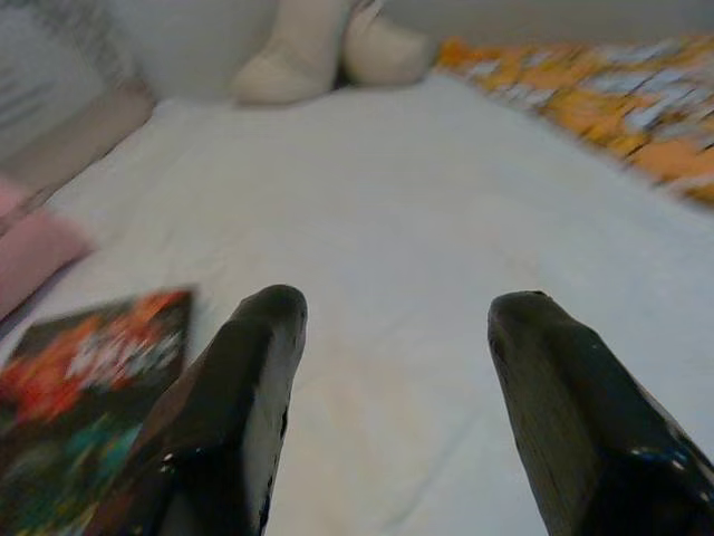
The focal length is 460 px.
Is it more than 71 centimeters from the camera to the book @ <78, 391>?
No

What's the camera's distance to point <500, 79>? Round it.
104 centimeters

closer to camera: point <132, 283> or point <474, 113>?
Point <132, 283>

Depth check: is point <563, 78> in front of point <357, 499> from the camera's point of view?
No

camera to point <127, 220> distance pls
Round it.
61 centimeters

